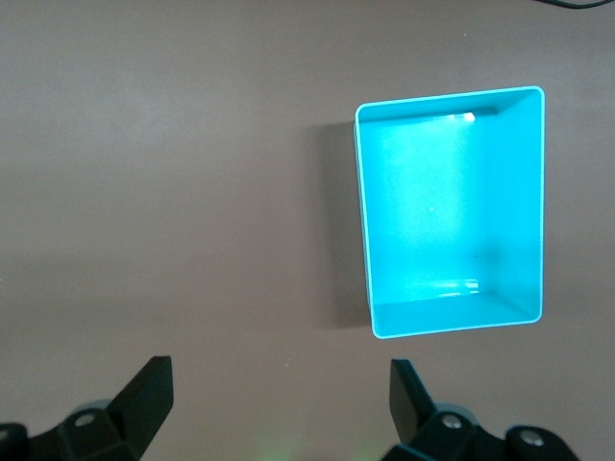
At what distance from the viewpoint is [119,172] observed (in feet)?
1.921

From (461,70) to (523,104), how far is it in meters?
0.108

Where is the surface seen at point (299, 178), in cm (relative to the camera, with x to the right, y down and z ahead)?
(-1.7, -8.5, 58.9)

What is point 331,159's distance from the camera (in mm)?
585

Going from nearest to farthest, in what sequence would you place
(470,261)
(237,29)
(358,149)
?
1. (358,149)
2. (237,29)
3. (470,261)

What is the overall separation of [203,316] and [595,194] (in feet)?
2.219

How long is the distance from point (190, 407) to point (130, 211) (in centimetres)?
36.1

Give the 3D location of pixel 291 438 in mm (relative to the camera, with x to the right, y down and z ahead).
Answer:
(-33, 377, 674)

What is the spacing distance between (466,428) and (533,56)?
0.634m

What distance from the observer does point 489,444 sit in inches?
3.99

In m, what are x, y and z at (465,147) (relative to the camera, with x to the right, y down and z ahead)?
(0.244, -0.133, 0.581)

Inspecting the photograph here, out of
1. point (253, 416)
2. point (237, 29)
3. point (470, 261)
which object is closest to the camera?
point (237, 29)

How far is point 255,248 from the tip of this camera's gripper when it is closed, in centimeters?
45.4

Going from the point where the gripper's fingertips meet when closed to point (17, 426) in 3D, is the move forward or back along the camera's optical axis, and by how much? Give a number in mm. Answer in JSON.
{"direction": "back", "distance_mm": 54}

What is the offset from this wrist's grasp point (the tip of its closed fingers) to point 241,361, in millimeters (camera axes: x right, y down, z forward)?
(-108, 166, 481)

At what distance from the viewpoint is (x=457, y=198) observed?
0.596 m

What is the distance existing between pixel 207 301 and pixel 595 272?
0.656 meters

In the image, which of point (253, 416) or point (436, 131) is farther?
point (253, 416)

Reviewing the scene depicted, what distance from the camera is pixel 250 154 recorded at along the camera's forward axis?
1.910ft

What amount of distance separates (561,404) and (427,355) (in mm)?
269

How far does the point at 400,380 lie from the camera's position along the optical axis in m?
0.130

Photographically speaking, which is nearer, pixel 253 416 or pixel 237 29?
pixel 237 29

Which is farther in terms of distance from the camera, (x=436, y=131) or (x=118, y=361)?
(x=118, y=361)

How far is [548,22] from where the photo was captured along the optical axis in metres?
0.551

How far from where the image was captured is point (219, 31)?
0.549 m

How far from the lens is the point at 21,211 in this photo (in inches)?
23.43

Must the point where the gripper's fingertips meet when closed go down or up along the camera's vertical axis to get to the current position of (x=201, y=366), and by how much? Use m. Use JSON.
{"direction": "down", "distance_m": 0.175}
